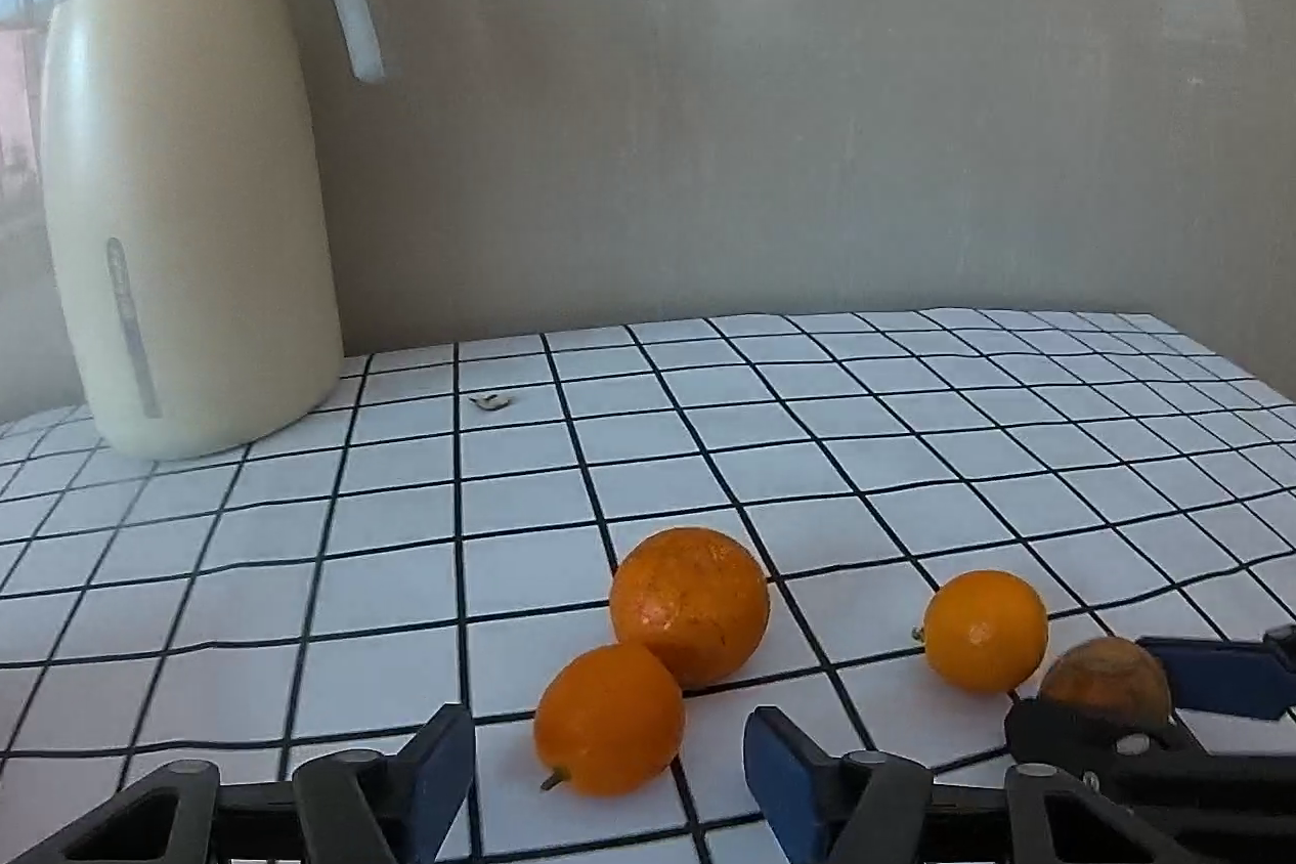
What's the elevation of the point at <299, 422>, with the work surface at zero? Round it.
0 centimeters

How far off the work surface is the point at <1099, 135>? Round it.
13 centimeters

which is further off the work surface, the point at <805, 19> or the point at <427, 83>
the point at <805, 19>

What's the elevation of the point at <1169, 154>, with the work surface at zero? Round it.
13 centimeters

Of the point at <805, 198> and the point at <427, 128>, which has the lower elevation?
the point at <805, 198>

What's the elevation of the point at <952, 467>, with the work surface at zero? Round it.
0 centimeters

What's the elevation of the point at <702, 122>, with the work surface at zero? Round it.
11 centimeters

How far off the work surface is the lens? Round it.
14 centimeters

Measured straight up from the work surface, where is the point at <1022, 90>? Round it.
15 centimeters

